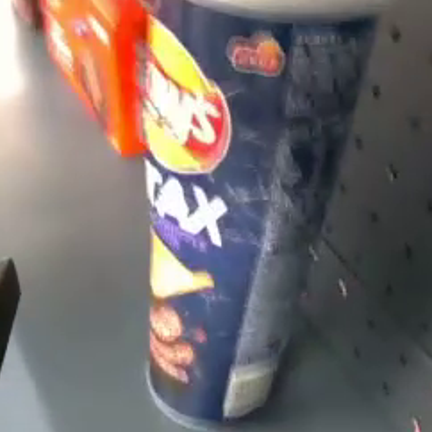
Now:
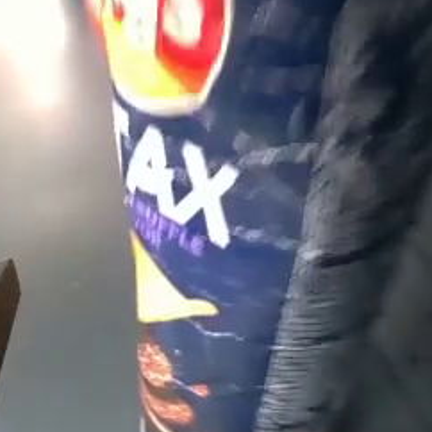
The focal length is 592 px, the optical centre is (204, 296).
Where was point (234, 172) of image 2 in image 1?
[224, 204]
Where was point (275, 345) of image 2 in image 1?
[247, 304]
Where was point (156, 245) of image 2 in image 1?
[176, 247]
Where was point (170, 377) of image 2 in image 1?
[179, 331]
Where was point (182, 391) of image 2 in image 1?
[187, 340]
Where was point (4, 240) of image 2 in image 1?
[18, 254]
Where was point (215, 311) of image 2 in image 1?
[212, 284]
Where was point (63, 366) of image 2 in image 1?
[81, 345]
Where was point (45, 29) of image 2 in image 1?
[22, 78]
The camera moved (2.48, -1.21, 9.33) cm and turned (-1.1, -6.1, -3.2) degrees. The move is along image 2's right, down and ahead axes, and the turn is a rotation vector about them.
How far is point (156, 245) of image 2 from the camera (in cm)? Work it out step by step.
In image 1: (176, 247)
Lens distortion: small
Without the rotation = (176, 247) rotated by (1.1, 6.1, 3.2) degrees = (242, 236)
Disparity in x = 242 - 156 = 86 px
Pixels from centre = 242 - 204 = 38 px
Depth = (focal length * move right - pixels from centre * move ahead) / disparity = (592 * 2.48 - 38 * 9.33) / 86 = (1468.16 - 354.54) / 86 = 1113.62 / 86 = 12.9 cm
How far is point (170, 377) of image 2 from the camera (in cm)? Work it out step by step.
In image 1: (179, 331)
Lens distortion: small
Without the rotation = (179, 331) rotated by (1.1, 6.1, 3.2) degrees = (240, 320)
Disparity in x = 240 - 170 = 70 px
Pixels from centre = 240 - 204 = 36 px
Depth = (focal length * move right - pixels from centre * move ahead) / disparity = (592 * 2.48 - 36 * 9.33) / 70 = (1468.16 - 335.88) / 70 = 1132.28 / 70 = 16.2 cm
